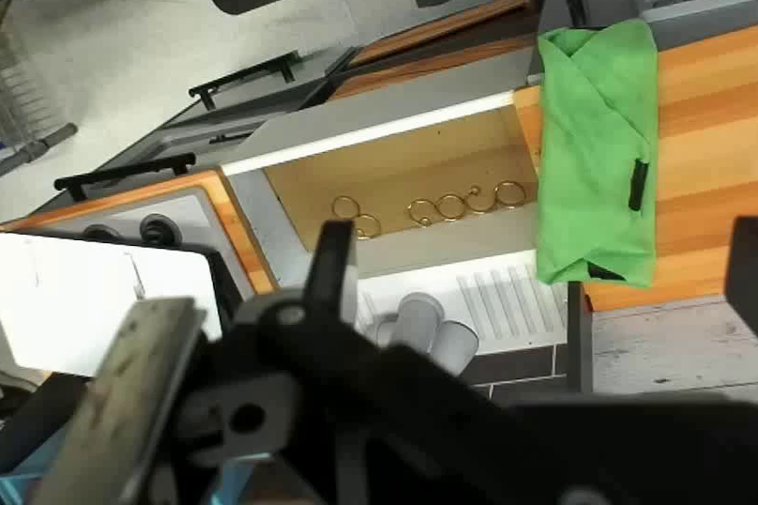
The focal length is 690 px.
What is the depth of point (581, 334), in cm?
65.2
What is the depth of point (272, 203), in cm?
83.5
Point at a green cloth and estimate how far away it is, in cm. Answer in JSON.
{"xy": [602, 62], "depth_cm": 58.6}
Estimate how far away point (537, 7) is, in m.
1.002
